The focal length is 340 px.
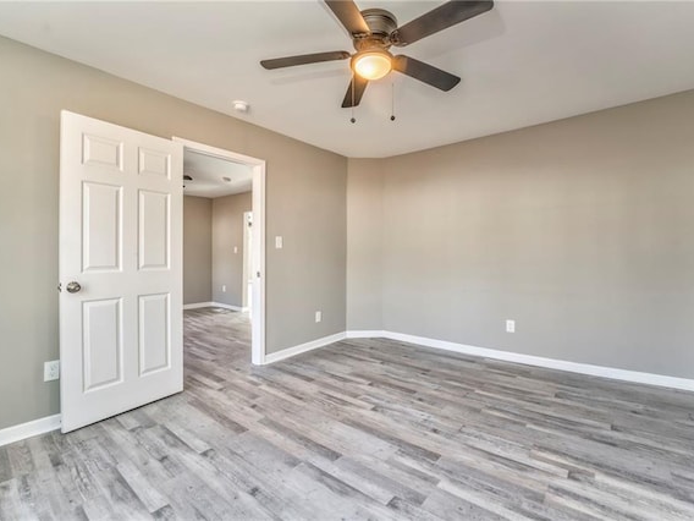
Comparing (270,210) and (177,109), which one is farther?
(270,210)

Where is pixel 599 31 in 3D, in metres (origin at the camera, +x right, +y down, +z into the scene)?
(1.49, -1.35, 2.02)

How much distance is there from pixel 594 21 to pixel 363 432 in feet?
9.17

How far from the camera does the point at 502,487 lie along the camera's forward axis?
1.70m

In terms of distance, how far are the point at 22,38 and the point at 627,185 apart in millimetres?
4655

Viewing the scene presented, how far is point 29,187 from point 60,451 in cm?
162

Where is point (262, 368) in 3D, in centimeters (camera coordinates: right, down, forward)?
(-85, 108, 339)

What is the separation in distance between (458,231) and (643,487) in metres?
2.75

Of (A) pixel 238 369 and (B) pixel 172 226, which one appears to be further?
(A) pixel 238 369

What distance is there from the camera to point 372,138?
3.88 meters

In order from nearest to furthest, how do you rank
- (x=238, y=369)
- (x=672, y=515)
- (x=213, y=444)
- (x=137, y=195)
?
(x=672, y=515) < (x=213, y=444) < (x=137, y=195) < (x=238, y=369)

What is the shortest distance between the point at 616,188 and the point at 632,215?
0.90ft

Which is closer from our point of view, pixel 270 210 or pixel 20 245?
pixel 20 245

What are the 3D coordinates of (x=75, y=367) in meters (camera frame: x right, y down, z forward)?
(-1.76, 0.69, 2.18)

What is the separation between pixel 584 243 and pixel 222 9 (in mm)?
3476

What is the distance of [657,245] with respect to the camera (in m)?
2.94

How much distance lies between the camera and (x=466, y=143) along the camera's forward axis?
155 inches

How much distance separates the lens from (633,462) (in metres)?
1.90

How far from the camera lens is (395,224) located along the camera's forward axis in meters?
4.55

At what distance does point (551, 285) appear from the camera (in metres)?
3.44

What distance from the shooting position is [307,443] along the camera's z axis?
208 cm

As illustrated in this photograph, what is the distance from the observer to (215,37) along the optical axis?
6.78ft

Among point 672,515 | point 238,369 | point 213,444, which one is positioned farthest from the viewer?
point 238,369
